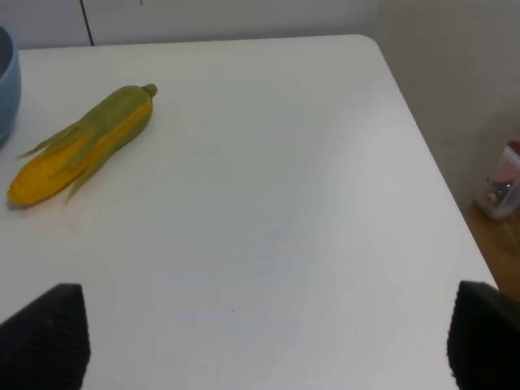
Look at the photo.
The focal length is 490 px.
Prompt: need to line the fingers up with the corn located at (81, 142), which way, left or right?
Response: left

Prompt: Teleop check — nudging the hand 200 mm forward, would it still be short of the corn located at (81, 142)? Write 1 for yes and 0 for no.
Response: 1

